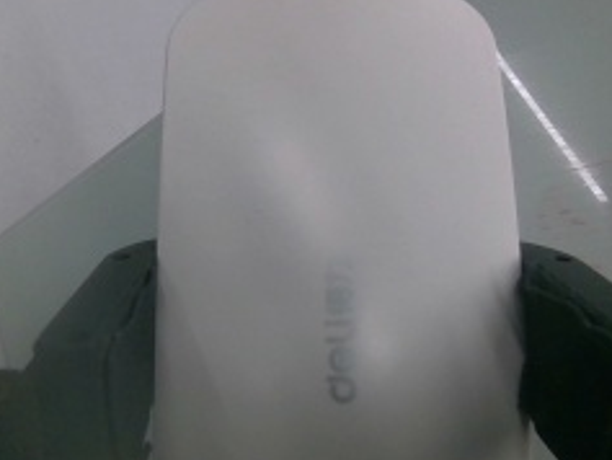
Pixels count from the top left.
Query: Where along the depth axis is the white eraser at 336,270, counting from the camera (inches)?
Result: 3.4
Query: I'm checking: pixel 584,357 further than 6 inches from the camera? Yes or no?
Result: no
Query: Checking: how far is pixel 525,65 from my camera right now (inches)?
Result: 5.4
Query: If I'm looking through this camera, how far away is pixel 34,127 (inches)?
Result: 8.9
